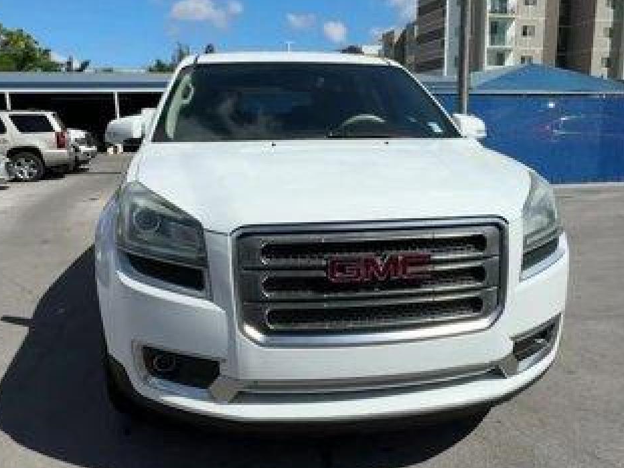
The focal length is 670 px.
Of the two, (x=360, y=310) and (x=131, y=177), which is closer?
(x=360, y=310)

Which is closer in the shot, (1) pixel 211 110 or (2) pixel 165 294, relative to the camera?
(2) pixel 165 294

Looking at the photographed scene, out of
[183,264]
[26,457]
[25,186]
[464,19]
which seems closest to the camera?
[183,264]

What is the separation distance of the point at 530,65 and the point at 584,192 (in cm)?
1930

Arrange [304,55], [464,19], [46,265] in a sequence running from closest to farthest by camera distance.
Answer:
1. [304,55]
2. [46,265]
3. [464,19]

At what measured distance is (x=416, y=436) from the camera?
3.14 metres

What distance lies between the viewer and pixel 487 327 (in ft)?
8.31

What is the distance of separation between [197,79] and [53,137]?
1633 cm

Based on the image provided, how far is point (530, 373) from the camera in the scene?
2.70 m

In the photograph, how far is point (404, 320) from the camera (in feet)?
8.17

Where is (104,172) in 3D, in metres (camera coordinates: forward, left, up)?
(21.85, 6.74, 1.98)

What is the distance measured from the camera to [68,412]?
11.3 ft

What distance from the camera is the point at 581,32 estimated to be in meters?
78.5

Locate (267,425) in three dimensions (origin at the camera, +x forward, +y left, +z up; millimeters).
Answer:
(2415, 163, -701)

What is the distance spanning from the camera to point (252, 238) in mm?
2379

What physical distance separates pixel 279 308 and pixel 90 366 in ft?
6.81

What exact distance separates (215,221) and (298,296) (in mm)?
405

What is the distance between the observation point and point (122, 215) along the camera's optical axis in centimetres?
278

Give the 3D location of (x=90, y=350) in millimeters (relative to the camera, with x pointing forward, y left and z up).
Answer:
(4258, 1414, -747)

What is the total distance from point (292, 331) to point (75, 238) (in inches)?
271

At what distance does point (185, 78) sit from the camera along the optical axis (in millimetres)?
4293

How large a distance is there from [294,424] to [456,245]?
895 millimetres
